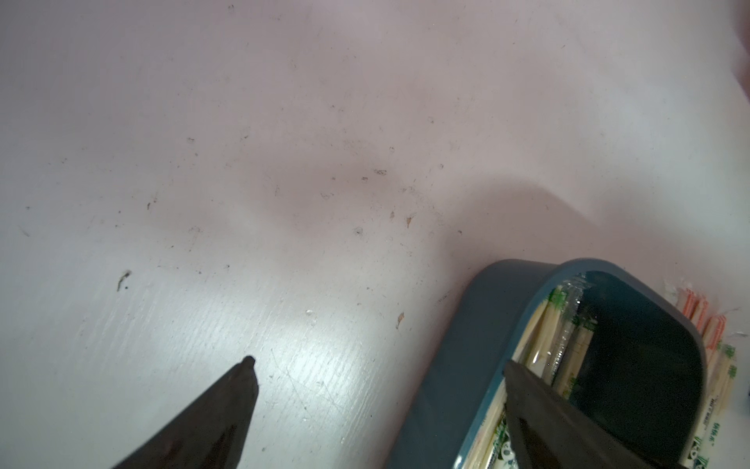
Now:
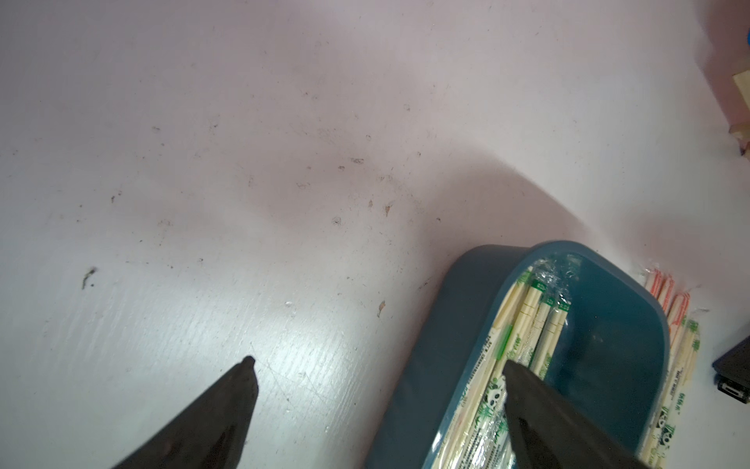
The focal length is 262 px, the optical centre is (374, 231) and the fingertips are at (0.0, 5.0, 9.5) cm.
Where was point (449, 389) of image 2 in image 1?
[471, 408]
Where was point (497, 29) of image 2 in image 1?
[524, 42]
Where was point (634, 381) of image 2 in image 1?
[666, 408]
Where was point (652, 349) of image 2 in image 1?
[685, 374]
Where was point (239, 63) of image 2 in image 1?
[270, 76]
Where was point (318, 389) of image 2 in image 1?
[335, 399]
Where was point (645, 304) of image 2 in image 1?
[678, 326]
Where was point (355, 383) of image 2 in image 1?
[371, 394]
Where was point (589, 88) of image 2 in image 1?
[618, 101]
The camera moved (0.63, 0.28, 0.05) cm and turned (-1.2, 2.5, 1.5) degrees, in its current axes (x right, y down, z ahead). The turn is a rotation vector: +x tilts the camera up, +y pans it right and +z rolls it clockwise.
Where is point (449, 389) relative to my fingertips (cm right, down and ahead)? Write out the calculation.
Match in image 1: (471, 408)
Lens distortion: small
Corrected for the turn = (471, 408) rotated by (1.2, -2.5, -1.5) degrees = (461, 395)
Disparity in x = 461 - 449 = 12 px
Pixels from centre = 461 - 374 = 87 px
Depth = (focal length × move right - pixels from centre × move ahead) / disparity = (262 × 0.63 - 87 × 0.05) / 12 = (165.06 - 4.35) / 12 = 160.71 / 12 = 13.4 cm
Right of the camera ≈ 3.8 cm
Down from the camera ≈ 7.6 cm
From the fingertips = (right, down, depth) - fingertips = (3.8, 7.6, 13.4) - (0.0, 5.0, 9.5) = (3.8, 2.6, 3.9) cm
If I closed now, would that point be between the fingertips? no
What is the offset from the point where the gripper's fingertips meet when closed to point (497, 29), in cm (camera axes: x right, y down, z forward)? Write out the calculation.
Match in image 1: (524, 42)
Lens distortion: small
Corrected for the turn = (524, 42) rotated by (1.2, -2.5, -1.5) degrees = (506, 34)
Disparity in x = 506 - 497 = 9 px, too small to triangulate
Depth by eye ≈ 18.6 cm
Right of the camera ≈ 8.7 cm
Down from the camera ≈ -13.4 cm
From the fingertips = (right, down, depth) - fingertips = (8.7, -13.4, 18.6) - (0.0, 5.0, 9.5) = (8.7, -18.4, 9.1) cm
If I closed now, would that point be between the fingertips? no
